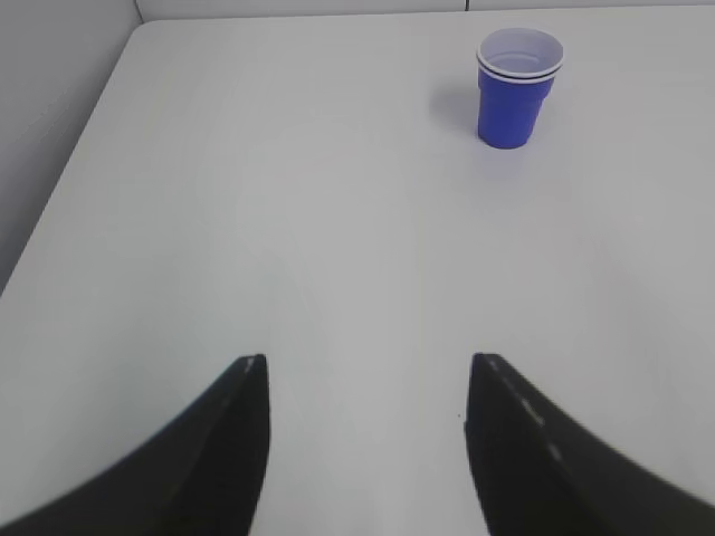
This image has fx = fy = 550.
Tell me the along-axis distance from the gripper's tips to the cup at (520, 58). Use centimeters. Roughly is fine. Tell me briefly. Around 42 cm to go.
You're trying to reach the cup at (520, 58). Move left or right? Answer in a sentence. That's right.
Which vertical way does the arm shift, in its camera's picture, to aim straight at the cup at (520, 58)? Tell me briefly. Looks like up.
